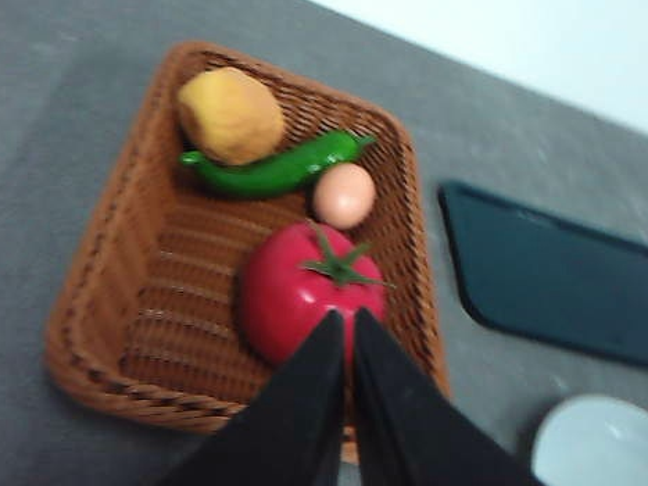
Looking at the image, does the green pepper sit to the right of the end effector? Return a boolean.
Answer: false
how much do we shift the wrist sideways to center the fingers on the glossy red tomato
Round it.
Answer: left: 3 cm
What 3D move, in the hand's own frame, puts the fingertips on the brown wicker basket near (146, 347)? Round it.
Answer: left: 11 cm; down: 13 cm; forward: 18 cm
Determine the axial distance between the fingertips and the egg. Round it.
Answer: approx. 31 cm
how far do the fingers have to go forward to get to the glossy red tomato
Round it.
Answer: approx. 17 cm
